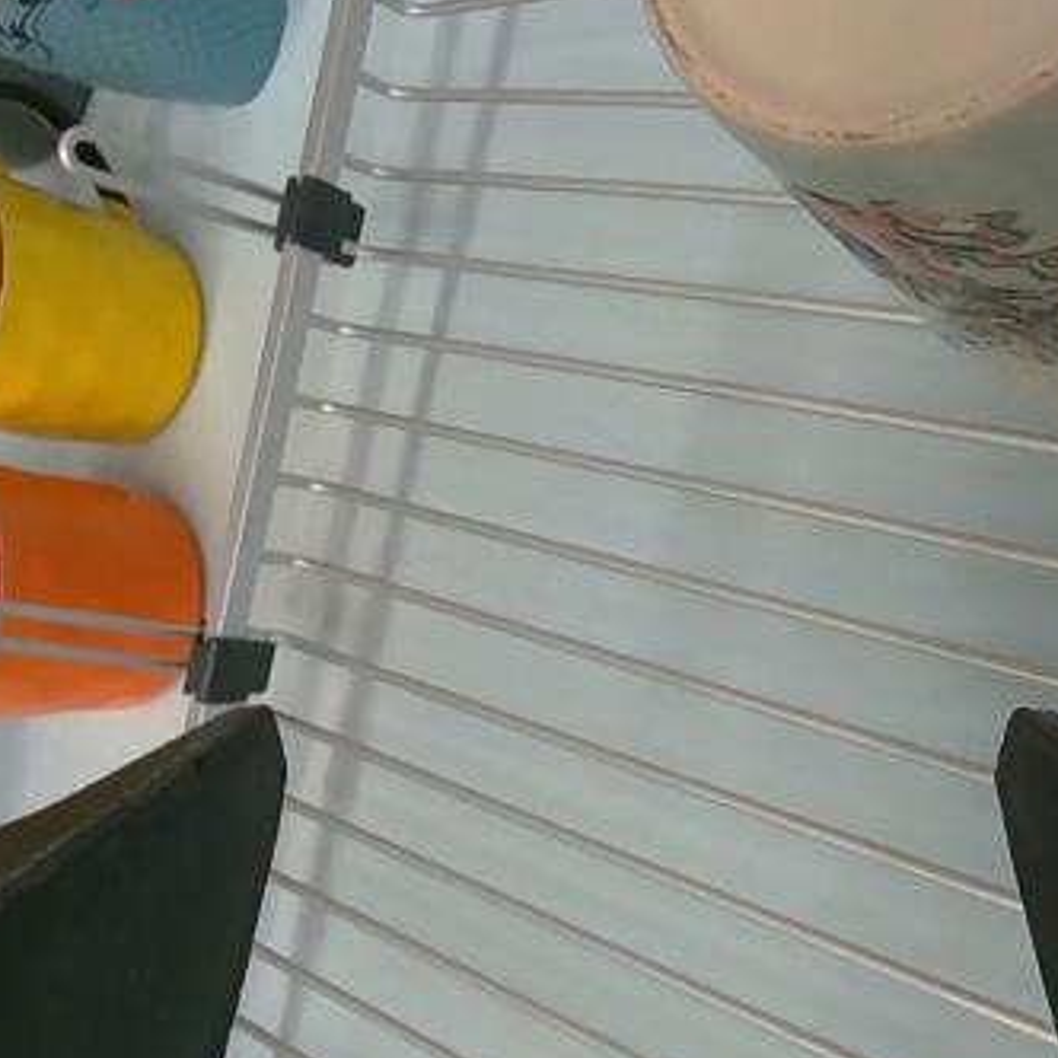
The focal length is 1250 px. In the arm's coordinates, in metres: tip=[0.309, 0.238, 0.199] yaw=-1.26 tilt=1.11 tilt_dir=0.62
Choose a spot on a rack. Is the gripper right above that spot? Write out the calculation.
Rack: at (658, 572)
Going straight down, the gripper lands at: (1045, 745)
Gap right in the image ≈ -0.103 m
Gap up in the image ≈ 0.050 m
Image right, in the arm's axes = (cos(yaw), sin(yaw)) = (cos(-1.26), sin(-1.26)) = (0.306, -0.952)
Image up, in the arm's axes = (-sin(yaw), cos(yaw)) = (0.952, 0.306)
Move = gap right * image right + gap up * image up = -0.103 * (0.306, -0.952) + 0.050 * (0.952, 0.306) = (0.016, 0.113) m
Target = tip + move = (0.309, 0.238) + (0.016, 0.113) = (0.325, 0.351) m
Length of the move = sqrt(0.016^2 + 0.113^2) = 0.114 m
Lined up (within 0.02 m)? 0.114 >= 0.02, so no
